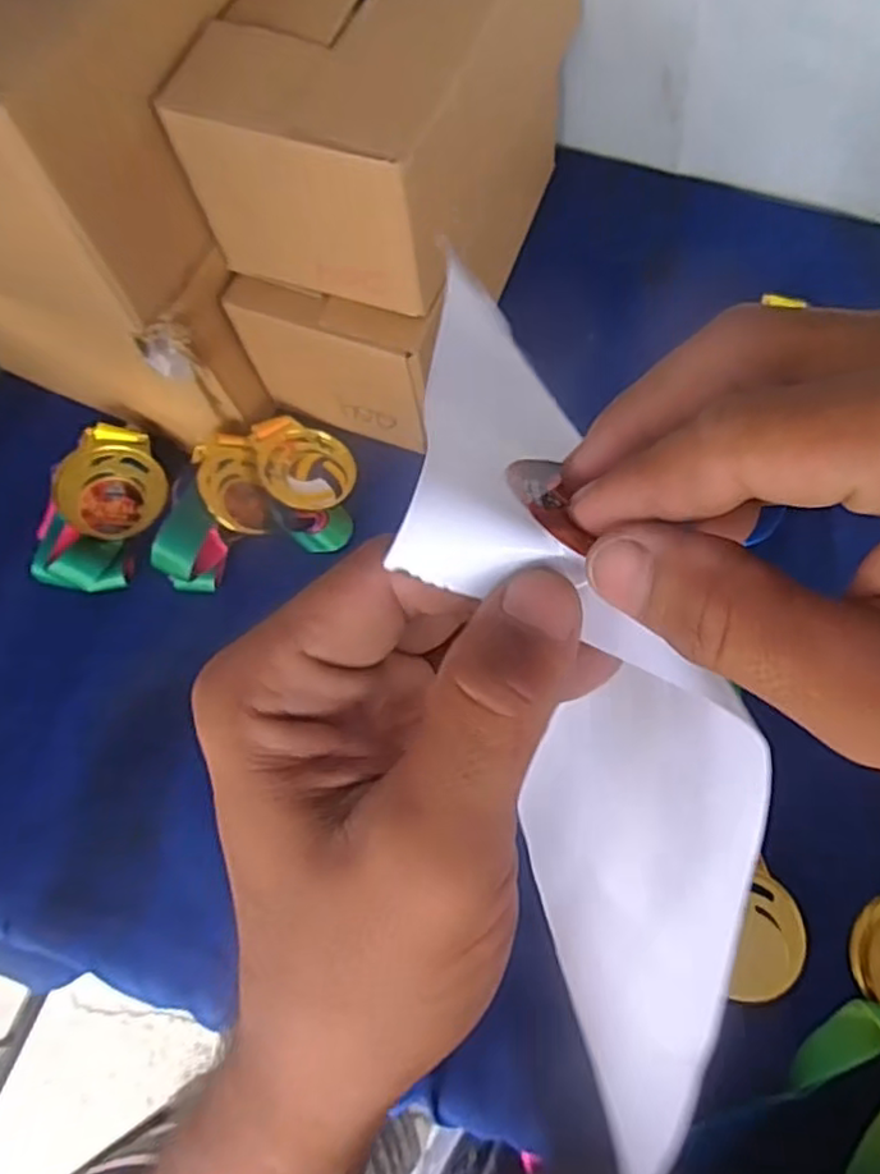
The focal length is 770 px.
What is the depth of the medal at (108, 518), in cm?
50.7
